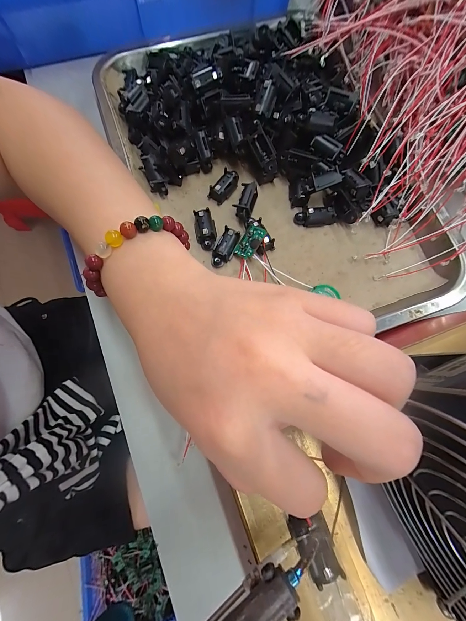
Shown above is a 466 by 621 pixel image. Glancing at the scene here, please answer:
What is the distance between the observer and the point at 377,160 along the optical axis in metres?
0.22

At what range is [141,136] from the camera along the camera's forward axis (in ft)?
0.79

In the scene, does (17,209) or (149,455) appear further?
(17,209)

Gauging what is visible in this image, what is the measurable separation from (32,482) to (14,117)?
0.27 meters

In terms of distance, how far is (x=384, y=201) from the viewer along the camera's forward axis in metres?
0.23

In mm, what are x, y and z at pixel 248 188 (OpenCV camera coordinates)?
(14, -109, 232)

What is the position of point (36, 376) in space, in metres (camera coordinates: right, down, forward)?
(-0.211, 0.070, 0.279)

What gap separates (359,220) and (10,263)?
131.6 centimetres

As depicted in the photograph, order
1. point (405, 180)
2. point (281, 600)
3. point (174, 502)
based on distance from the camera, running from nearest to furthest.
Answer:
point (281, 600)
point (174, 502)
point (405, 180)

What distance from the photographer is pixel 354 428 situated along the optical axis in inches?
2.76

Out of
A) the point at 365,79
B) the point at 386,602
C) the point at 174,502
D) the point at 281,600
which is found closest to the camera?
the point at 281,600

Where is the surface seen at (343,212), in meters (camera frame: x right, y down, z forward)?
(0.100, -0.089, 0.235)

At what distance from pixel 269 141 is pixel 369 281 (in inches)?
5.98

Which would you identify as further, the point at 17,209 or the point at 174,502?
the point at 17,209

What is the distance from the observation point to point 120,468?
343 mm

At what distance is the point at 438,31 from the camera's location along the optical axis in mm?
223

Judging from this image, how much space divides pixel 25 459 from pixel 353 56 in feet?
1.58

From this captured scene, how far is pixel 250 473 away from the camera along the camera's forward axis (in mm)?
78

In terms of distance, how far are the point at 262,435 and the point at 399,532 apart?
0.429ft

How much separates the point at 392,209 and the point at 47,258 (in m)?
1.26

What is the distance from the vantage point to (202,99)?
0.742ft

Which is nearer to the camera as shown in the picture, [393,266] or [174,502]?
[174,502]

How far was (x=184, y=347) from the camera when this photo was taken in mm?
100
